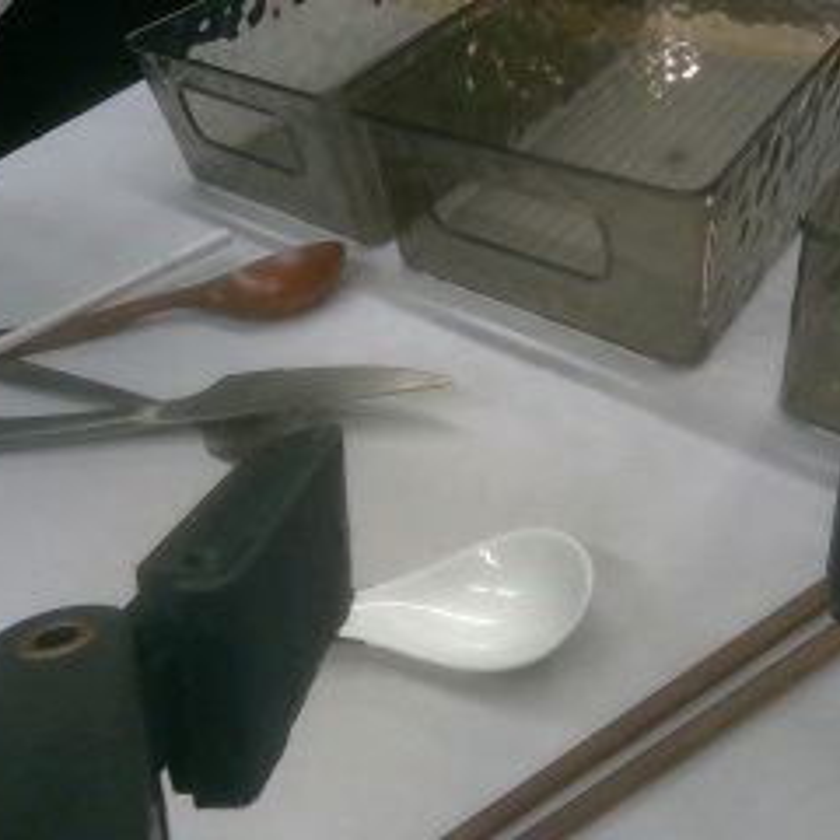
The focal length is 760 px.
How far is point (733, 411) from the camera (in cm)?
27.0
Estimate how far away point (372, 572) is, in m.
0.246
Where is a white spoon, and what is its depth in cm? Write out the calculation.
Position in the image: (481, 607)
Edge pixels: (384, 650), (593, 568)
Size in pixels = sqrt((593 - 384)^2 + (650 - 568)^2) = 225 px
Physical size ≈ 6.7 cm
Distance from the camera = focal length * physical size / size in pixels = 760 * 6.7 / 225 = 22.6 cm
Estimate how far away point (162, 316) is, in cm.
35.2
